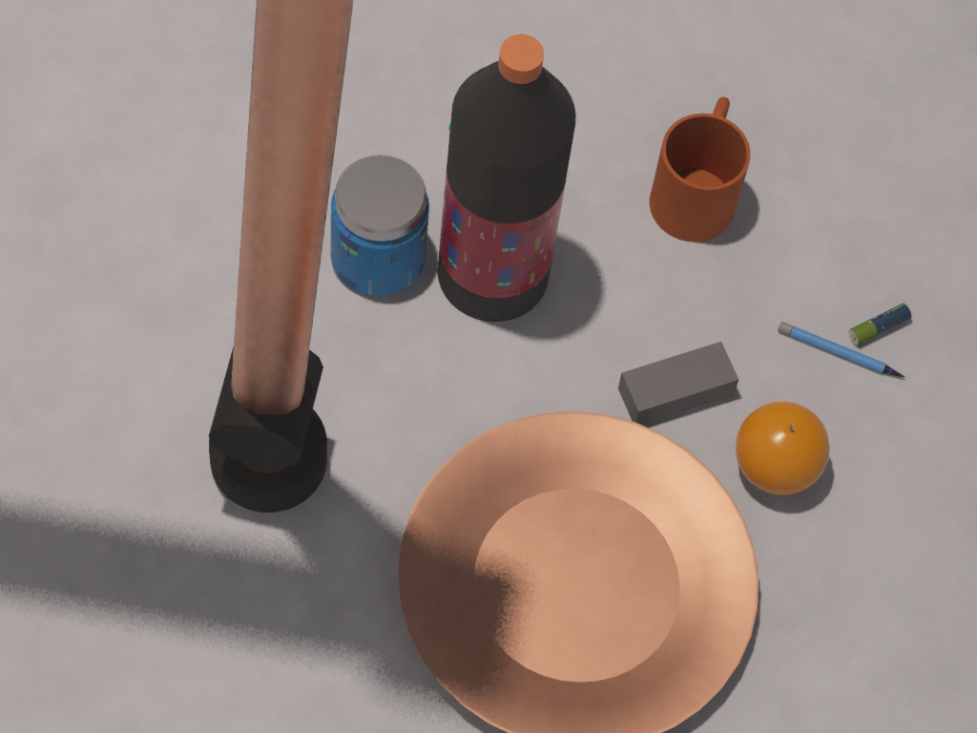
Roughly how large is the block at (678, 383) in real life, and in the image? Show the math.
Actual size ~ 8.8 cm
Endpoints: (623, 401), (732, 366)
Apparent size = sqrt((732 - 623)**2 + (401 - 366)**2) = 114 px
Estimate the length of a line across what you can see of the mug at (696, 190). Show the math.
Actual size ~ 11.5 cm
Endpoints: (685, 241), (718, 98)
Apparent size = sqrt((718 - 685)**2 + (241 - 98)**2) = 147 px
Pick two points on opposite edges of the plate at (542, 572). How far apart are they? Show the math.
Actual size ~ 26.5 cm
Endpoints: (398, 572), (757, 572)
Apparent size = 757 - 398 = 359 px
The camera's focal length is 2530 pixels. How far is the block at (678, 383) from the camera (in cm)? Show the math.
Depth = focal length * actual size / apparent size = 2530 * 8.8 / 114 = 195.3 cm
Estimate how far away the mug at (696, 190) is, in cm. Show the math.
Depth = focal length * actual size / apparent size = 2530 * 11.5 / 147 = 197.9 cm
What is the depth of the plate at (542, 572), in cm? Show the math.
Depth = focal length * actual size / apparent size = 2530 * 26.5 / 359 = 186.8 cm
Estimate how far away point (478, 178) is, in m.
1.791
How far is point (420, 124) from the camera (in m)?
2.049
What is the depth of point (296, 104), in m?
1.405
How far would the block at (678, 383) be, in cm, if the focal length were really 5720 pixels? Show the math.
Depth = focal length * actual size / apparent size = 5720 * 8.8 / 114 = 441.5 cm
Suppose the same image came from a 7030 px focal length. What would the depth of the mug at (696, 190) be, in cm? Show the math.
Depth = focal length * actual size / apparent size = 7030 * 11.5 / 147 = 550.0 cm
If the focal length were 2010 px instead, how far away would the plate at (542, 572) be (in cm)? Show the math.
Depth = focal length * actual size / apparent size = 2010 * 26.5 / 359 = 148.4 cm
